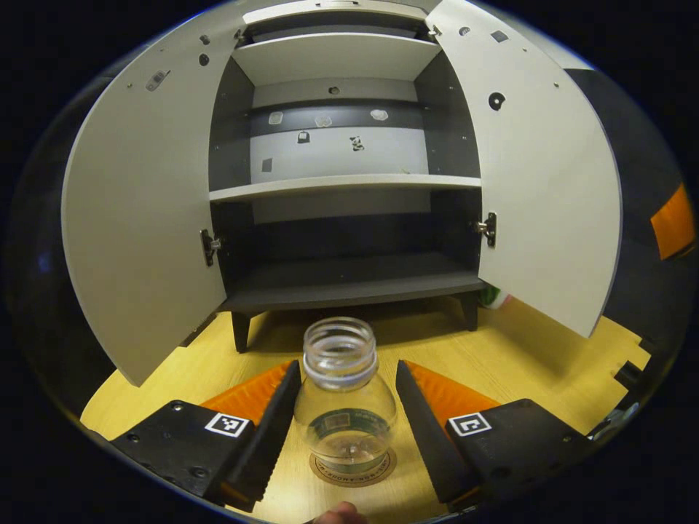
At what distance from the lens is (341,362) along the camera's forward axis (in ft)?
0.33

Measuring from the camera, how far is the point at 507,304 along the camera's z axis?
1.566 feet

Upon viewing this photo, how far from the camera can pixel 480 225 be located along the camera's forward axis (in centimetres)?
33.9

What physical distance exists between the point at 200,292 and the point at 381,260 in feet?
1.23

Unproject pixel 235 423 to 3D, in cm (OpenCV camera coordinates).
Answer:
(-4.4, 7.1, 6.1)

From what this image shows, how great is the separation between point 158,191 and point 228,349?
14.20 inches

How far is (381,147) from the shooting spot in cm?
55.6

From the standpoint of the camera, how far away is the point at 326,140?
0.54 m

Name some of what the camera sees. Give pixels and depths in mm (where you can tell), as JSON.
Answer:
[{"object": "clear plastic bottle", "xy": [345, 411]}, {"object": "round coaster", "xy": [354, 471]}, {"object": "grey cabinet", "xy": [349, 280], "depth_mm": 417}]

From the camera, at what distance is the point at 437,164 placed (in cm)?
52.1

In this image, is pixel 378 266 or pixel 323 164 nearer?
pixel 378 266

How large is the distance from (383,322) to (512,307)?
1.090ft

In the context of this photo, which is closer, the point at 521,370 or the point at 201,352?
the point at 521,370

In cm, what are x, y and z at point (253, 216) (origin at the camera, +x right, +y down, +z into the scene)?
(-23.6, -12.8, 53.1)

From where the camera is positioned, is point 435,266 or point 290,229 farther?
point 290,229

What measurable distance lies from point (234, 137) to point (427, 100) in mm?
514

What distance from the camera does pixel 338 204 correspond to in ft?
1.81

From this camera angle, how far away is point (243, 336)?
38.6cm
